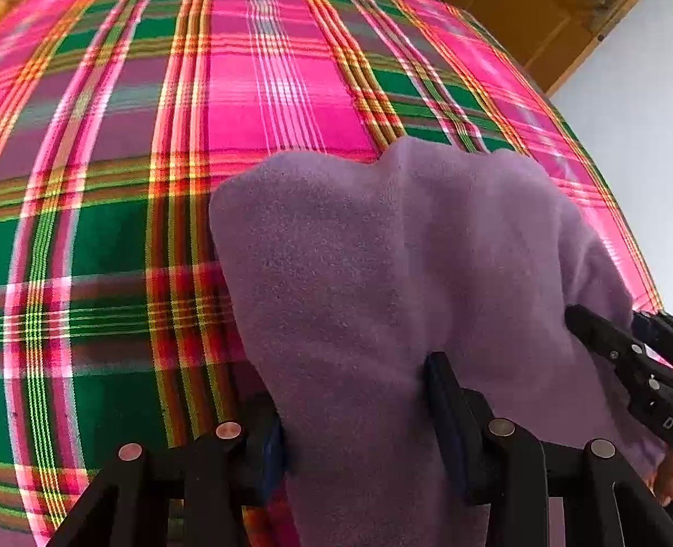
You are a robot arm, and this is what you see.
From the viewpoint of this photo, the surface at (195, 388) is 0.116 meters away.
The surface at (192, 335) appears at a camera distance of 0.125 meters.
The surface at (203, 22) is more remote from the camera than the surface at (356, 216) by 0.104 meters.
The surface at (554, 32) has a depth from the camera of 0.775 meters.
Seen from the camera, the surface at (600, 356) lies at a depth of 0.136 meters.
